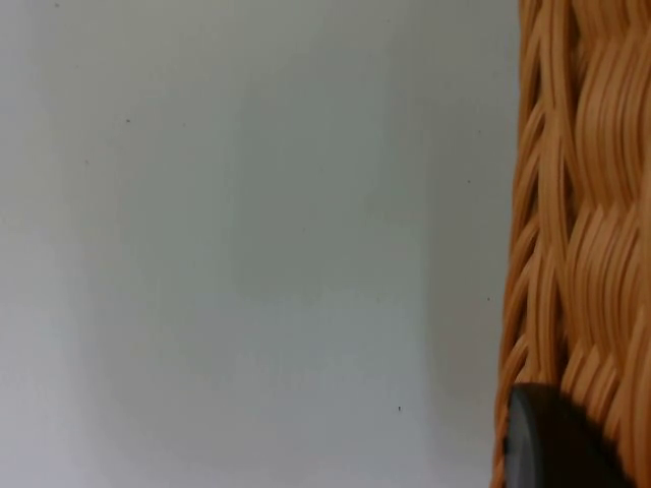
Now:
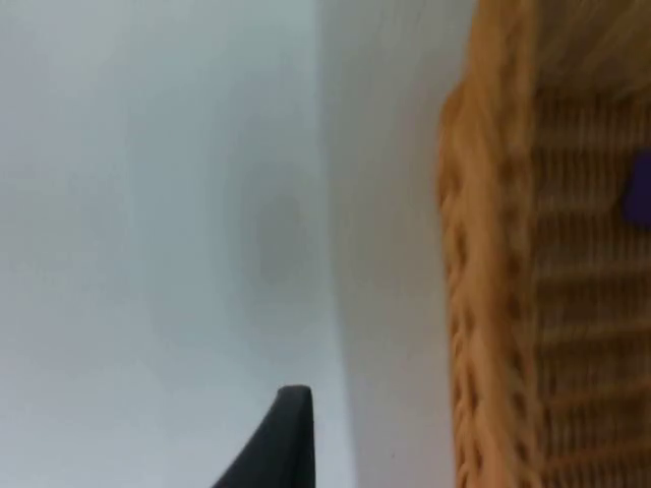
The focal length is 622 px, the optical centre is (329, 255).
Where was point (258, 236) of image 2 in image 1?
out of view
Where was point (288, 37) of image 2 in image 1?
out of view
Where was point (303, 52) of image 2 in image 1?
out of view
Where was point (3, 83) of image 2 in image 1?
out of view
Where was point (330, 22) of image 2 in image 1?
out of view
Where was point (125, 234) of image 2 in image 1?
out of view
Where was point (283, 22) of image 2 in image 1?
out of view
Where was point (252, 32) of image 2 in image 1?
out of view
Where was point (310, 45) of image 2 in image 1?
out of view
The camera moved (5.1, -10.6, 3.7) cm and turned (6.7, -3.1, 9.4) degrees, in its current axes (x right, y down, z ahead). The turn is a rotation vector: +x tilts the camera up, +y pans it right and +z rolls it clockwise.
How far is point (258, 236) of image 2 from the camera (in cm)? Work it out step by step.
In image 1: out of view, so can't triangulate
Depth ≈ 23.4 cm
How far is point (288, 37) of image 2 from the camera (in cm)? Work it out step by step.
In image 1: out of view, so can't triangulate
Depth ≈ 24.1 cm
